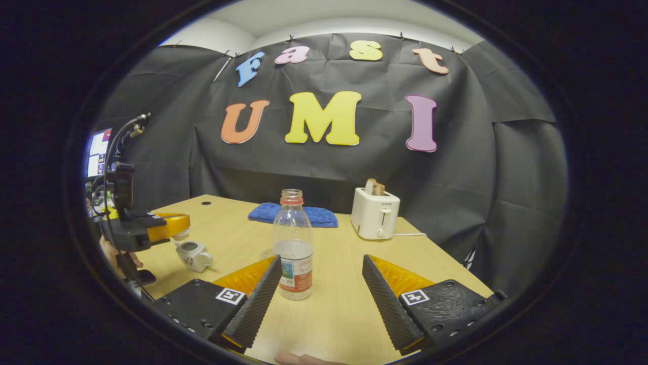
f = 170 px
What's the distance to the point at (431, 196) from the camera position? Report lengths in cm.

62.8

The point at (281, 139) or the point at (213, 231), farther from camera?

point at (281, 139)

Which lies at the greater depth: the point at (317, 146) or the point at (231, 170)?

point at (231, 170)

